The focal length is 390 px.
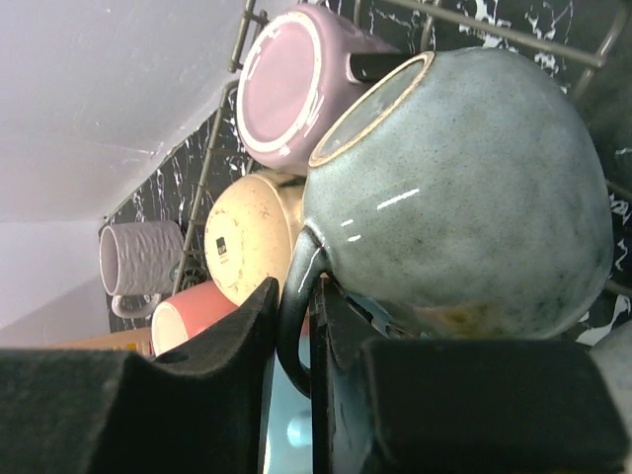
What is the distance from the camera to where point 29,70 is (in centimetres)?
37.1

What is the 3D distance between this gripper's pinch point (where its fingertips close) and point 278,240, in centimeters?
7.5

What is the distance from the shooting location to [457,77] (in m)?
0.105

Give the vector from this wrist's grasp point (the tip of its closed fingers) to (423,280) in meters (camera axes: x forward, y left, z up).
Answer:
(-0.040, -0.038, 0.005)

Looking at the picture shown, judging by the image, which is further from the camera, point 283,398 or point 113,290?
point 113,290

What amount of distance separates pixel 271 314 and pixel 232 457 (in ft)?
0.165

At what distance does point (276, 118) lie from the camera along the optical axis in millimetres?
198

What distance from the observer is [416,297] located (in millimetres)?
112

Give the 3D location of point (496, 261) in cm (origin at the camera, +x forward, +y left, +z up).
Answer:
(10.5, -4.9, -0.6)

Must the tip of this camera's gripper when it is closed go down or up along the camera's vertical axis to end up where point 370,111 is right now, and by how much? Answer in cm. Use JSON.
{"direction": "up", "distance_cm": 5.5}

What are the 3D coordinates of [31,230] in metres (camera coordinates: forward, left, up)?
(0.801, 0.596, 0.021)

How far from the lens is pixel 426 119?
104mm

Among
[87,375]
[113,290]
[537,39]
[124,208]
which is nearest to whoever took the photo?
[87,375]

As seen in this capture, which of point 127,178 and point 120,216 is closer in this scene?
point 127,178

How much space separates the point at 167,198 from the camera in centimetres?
56.2

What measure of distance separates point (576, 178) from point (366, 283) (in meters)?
0.065

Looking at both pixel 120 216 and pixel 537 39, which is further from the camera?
pixel 120 216

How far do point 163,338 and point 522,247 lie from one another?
25.7cm

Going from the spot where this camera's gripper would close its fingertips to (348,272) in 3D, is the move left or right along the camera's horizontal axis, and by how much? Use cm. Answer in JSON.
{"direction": "right", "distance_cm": 1.7}

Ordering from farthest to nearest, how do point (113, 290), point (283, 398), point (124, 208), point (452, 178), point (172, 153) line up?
point (124, 208), point (172, 153), point (113, 290), point (283, 398), point (452, 178)

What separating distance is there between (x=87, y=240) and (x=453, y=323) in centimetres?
93.6

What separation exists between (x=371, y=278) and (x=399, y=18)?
0.706 ft

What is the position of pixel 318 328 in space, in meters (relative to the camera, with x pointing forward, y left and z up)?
(0.094, 0.000, -0.021)

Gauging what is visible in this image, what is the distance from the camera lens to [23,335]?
0.759 meters

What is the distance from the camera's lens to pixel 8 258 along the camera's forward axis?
30.17 inches

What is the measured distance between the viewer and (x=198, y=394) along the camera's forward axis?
4.6 cm

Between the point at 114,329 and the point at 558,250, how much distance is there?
2.958 feet
